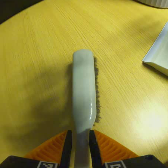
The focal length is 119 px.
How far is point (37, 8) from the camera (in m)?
0.385
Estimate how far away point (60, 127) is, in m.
0.215
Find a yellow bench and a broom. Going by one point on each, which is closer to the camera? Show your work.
Yellow bench: pixel (25, 91), depth ≈ 26.1 cm
Broom: pixel (83, 87), depth ≈ 18.0 cm
Compare the depths: 18.0 < 26.1
Closer: broom
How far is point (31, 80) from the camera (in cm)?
26.7
